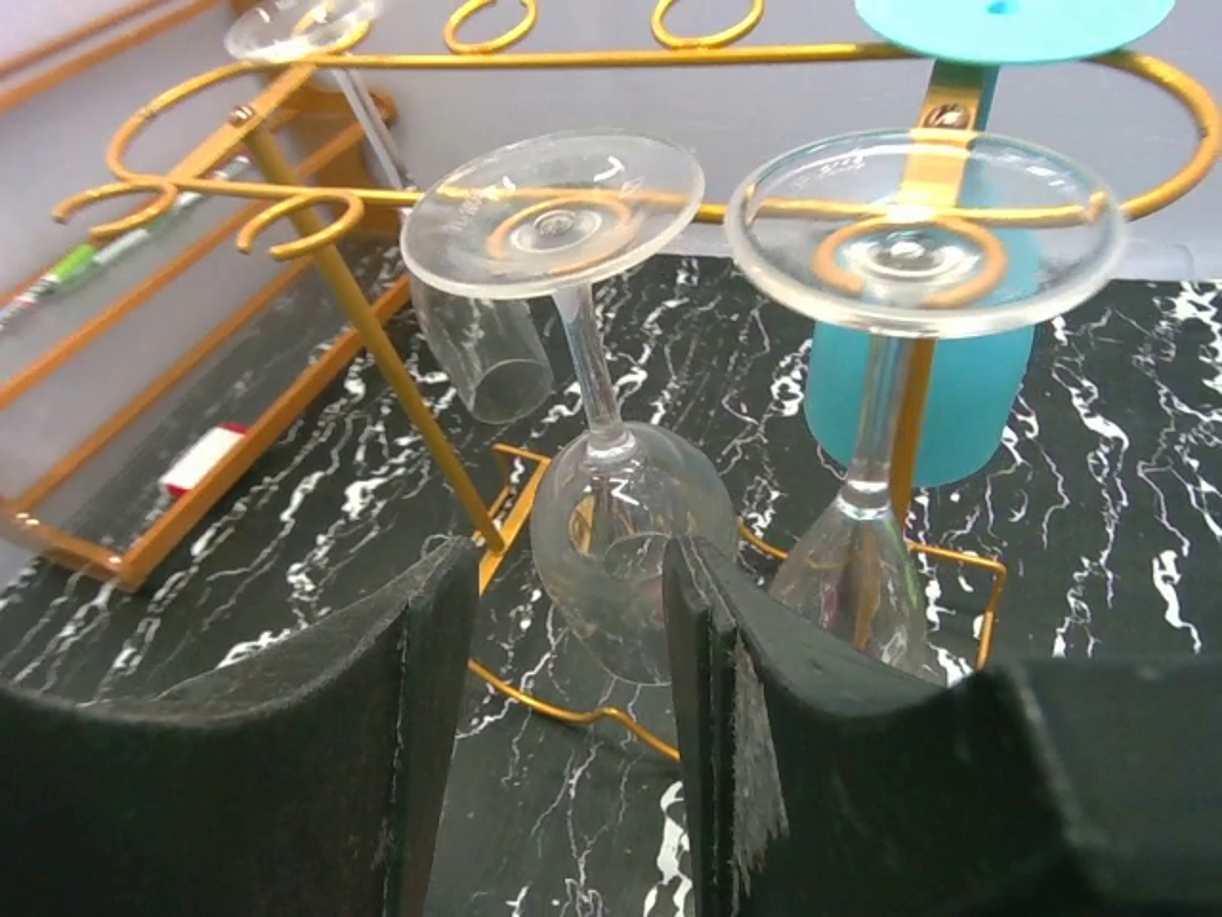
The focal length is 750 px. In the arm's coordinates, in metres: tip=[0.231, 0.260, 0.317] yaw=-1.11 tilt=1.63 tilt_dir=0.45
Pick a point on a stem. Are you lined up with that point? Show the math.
Stem: at (608, 425)
Where the gripper would land if lowered vertically: (718, 911)
Error right in the picture ≈ 0.002 m
Error up in the picture ≈ 0.071 m
Picture right, in the arm's axes = (cos(yaw), sin(yaw)) = (cos(-1.11), sin(-1.11)) = (0.445, -0.896)
Picture up, in the arm's axes = (-sin(yaw), cos(yaw)) = (0.896, 0.445)
Move = error right × picture right + error up × picture up = 0.002 × (0.445, -0.896) + 0.071 × (0.896, 0.445) = (0.065, 0.030) m
New position = tip + move = (0.231, 0.260) + (0.065, 0.030) = (0.296, 0.290) m
Distance to move = √(0.065² + 0.030²) = 0.072 m
Lined up (within 0.02 m)? 0.072 ≥ 0.02, so no
